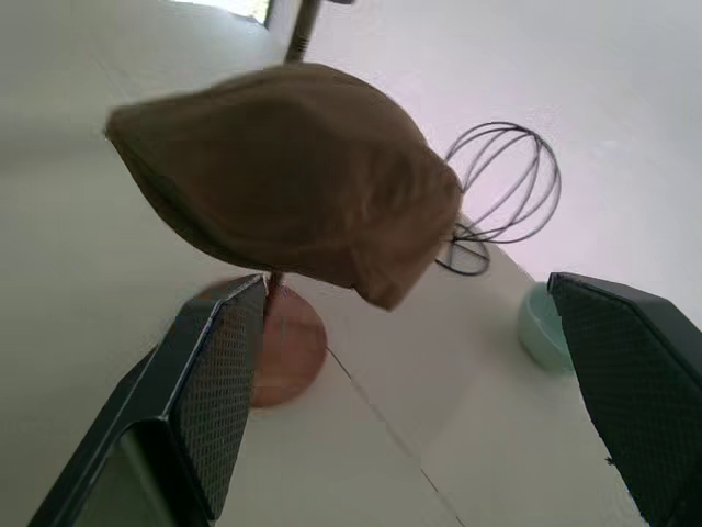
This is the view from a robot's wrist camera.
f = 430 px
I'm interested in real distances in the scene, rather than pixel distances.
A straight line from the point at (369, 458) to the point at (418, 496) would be 5.4 centimetres long.
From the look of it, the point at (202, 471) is 6.6 centimetres from the camera.
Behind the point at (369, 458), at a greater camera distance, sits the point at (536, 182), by 31.7 centimetres.
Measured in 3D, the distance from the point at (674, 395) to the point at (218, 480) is 7.3 centimetres.
